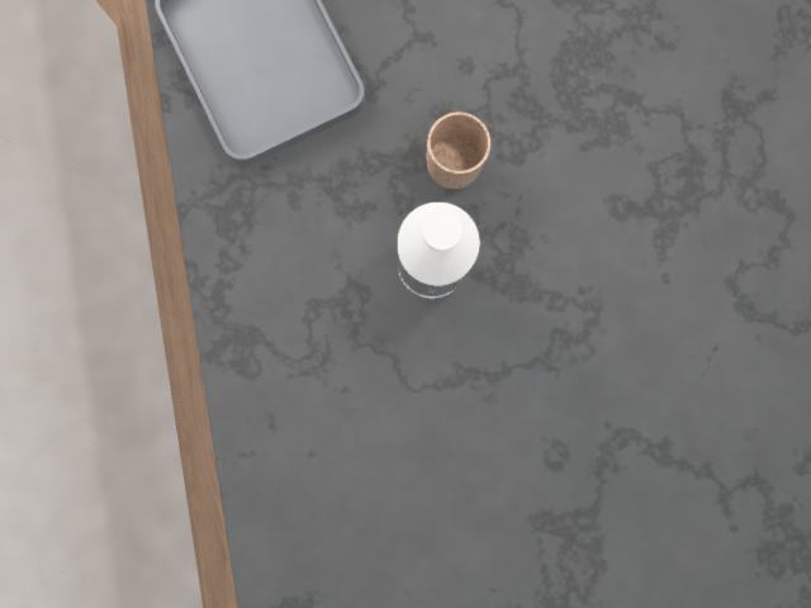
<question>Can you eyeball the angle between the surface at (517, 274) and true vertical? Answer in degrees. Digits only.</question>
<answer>90</answer>
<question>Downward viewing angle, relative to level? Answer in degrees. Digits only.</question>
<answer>84</answer>
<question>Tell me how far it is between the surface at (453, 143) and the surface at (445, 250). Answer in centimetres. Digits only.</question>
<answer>21.6</answer>
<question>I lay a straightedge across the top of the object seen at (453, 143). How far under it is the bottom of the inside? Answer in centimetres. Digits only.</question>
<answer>5.9</answer>
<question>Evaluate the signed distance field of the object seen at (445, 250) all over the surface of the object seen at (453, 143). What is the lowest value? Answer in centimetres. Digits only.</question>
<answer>4.3</answer>
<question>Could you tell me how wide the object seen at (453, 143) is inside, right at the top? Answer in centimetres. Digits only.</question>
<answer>5.4</answer>
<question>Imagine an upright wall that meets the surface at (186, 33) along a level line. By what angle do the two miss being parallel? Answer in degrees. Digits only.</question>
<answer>90</answer>
